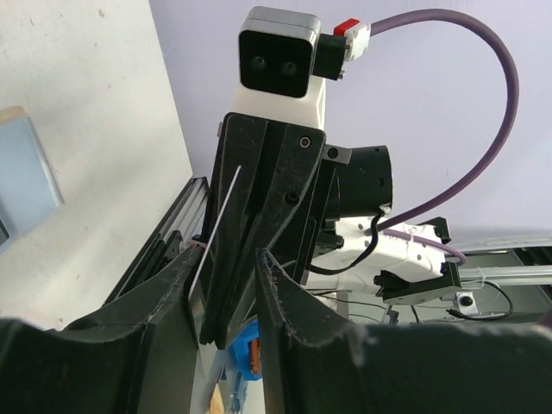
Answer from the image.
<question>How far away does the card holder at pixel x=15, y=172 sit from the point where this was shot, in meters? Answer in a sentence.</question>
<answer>From the viewpoint of this photo, the card holder at pixel x=15, y=172 is 0.320 m away.</answer>
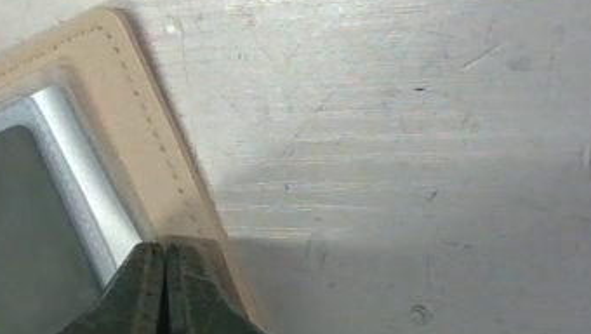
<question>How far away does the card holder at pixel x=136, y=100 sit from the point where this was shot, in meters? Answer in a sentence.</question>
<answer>From the viewpoint of this photo, the card holder at pixel x=136, y=100 is 0.145 m away.</answer>
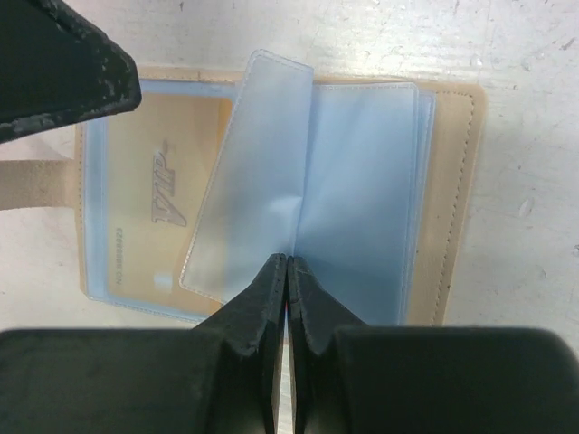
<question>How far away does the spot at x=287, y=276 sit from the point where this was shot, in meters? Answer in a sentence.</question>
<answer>From the viewpoint of this photo, the spot at x=287, y=276 is 0.122 m away.</answer>
